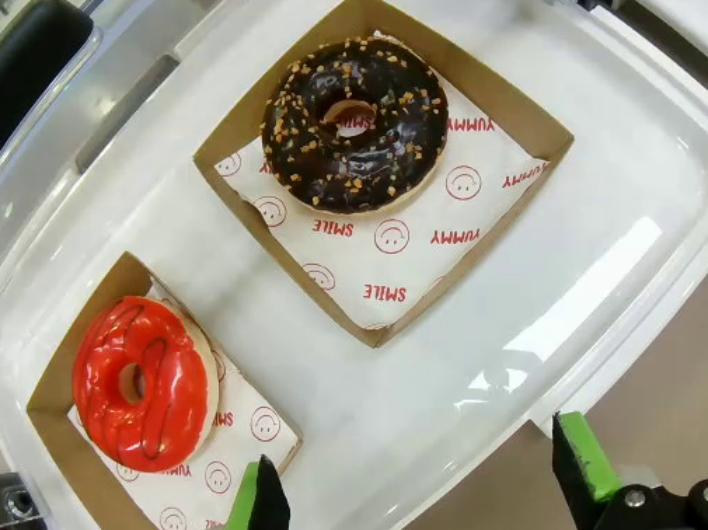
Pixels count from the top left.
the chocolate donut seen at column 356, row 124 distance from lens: 25.9 centimetres
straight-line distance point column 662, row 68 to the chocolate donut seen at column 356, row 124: 16.4 centimetres
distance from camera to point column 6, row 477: 24.3 centimetres
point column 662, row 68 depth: 21.2 centimetres
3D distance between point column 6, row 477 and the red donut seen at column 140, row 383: 12.1 centimetres
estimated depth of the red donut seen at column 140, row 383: 25.4 centimetres
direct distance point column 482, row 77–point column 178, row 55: 19.0 centimetres
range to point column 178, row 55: 29.5 centimetres
